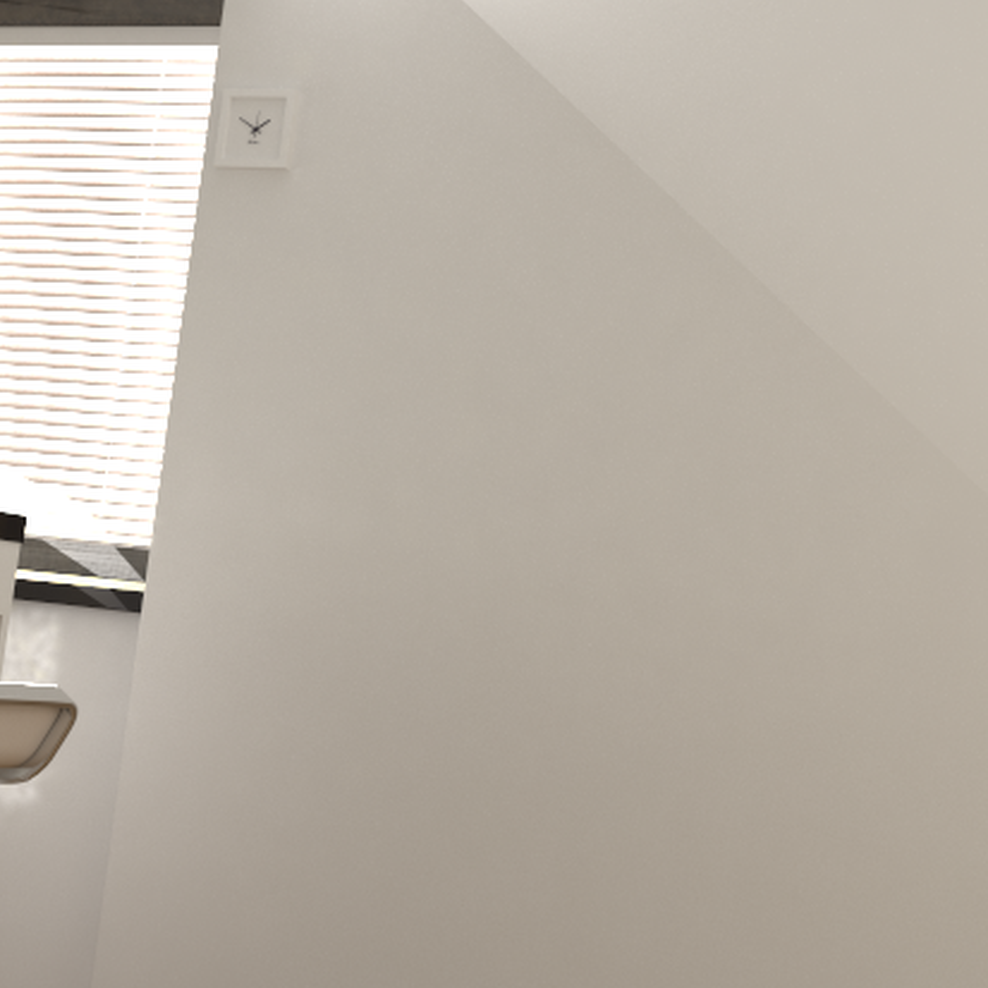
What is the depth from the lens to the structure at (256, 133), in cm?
473.7
